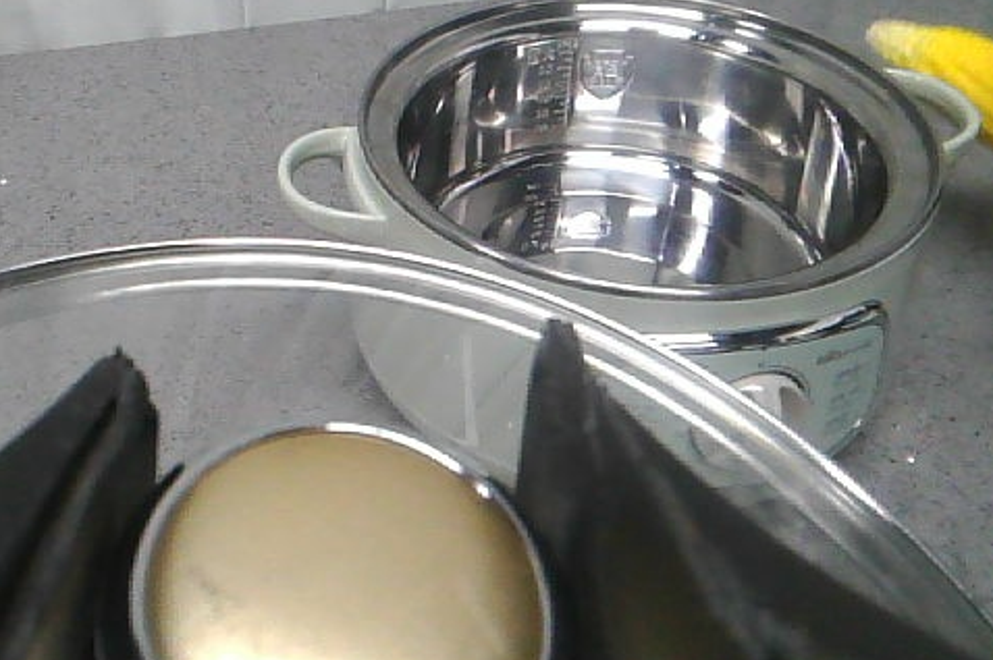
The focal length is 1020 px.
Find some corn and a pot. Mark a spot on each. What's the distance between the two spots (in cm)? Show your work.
Corn: at (975, 63), depth ≈ 46.7 cm
Pot: at (676, 162), depth ≈ 52.7 cm
Offset in the image plane ≈ 12.4 cm
Depth offset = 52.7 - 46.7 = 6.0 cm
Straight-line distance = sqrt(offset in the image plane^2 + depth offset^2) = sqrt(12.4^2 + 6.0^2) = 13.8 cm
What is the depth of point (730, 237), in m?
0.513
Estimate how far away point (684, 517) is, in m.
0.085
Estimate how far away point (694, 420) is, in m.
0.180
